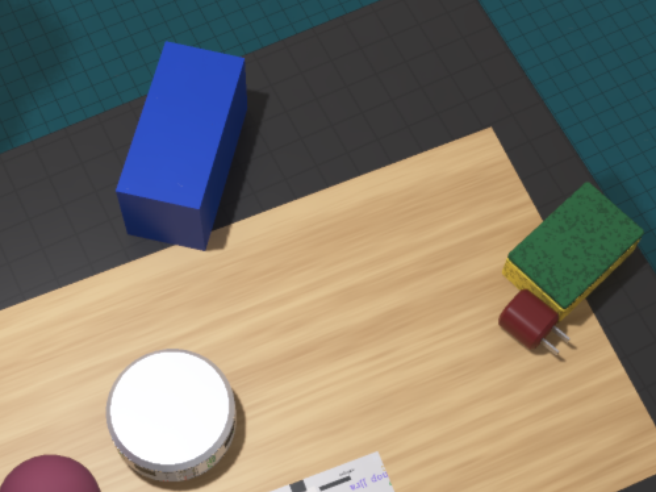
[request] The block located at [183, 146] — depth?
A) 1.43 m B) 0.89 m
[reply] B) 0.89 m
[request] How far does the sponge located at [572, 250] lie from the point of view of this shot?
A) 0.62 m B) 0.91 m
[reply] B) 0.91 m
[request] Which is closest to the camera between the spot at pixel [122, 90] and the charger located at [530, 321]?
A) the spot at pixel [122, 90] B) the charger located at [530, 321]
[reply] B) the charger located at [530, 321]
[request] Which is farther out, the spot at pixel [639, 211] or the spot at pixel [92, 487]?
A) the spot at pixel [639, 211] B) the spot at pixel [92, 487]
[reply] A) the spot at pixel [639, 211]
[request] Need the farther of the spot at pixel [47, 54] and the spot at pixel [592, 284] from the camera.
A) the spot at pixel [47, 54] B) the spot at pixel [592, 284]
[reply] A) the spot at pixel [47, 54]
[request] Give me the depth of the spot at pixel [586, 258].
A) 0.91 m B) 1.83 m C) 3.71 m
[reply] A) 0.91 m
